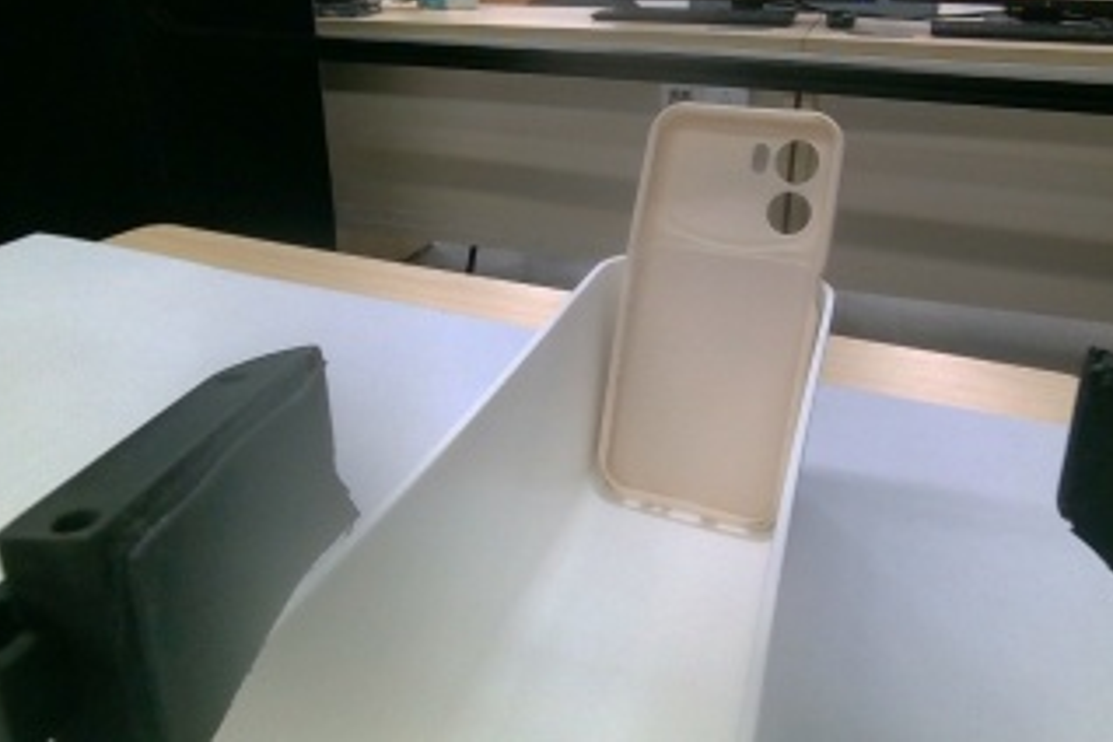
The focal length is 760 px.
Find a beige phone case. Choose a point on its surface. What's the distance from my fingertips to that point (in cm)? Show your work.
Where the fingertips would meet: at (689, 364), depth ≈ 11.2 cm
Beige phone case: at (719, 330), depth ≈ 32.1 cm
Ahead = object depth - fingertip depth = 32.1 - 11.2 = 20.9 cm
Right of the fingertips ≈ 2.9 cm
Down from the fingertips ≈ -0.2 cm
Distance = sqrt(ahead^2 + right^2 + down^2) = sqrt(20.9^2 + 2.9^2 + (-0.2)^2) = 21.1 cm
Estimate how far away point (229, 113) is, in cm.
142.3
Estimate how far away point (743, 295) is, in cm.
31.8
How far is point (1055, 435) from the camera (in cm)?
37.3
